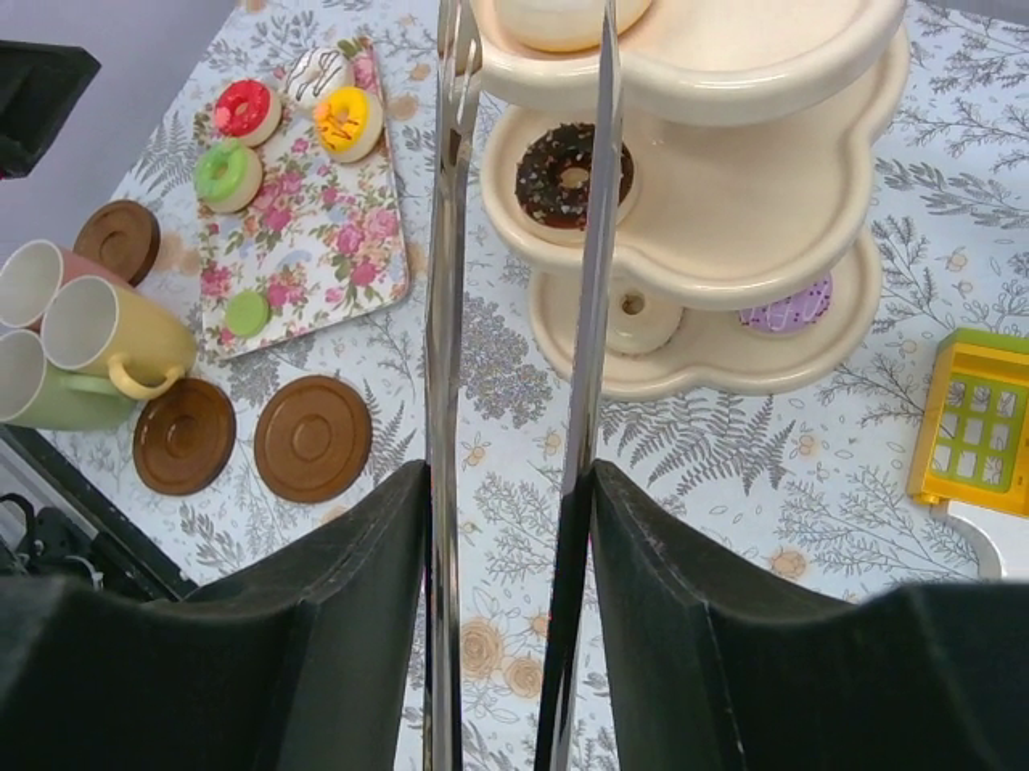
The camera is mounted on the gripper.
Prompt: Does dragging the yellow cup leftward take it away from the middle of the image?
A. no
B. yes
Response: B

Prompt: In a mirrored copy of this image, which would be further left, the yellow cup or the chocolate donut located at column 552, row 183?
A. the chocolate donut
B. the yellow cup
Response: A

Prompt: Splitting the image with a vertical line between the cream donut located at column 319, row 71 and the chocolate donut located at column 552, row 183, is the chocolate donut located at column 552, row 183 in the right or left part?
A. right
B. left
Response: A

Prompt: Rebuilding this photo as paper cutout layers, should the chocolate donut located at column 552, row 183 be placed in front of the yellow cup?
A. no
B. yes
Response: B

